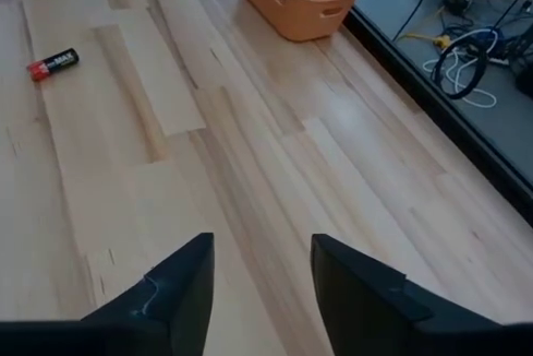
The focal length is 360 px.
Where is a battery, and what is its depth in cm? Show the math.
Pixel: (64, 59)
Edge pixels: (31, 74), (76, 53)
Apparent size = sqrt((76 - 31)^2 + (74 - 53)^2) = 50 px
True size ≈ 4.8 cm
Depth = focal length * true size / apparent size = 360 * 4.8 / 50 = 34.6 cm
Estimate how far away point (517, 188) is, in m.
0.339
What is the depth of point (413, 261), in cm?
29.2
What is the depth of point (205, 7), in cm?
45.1
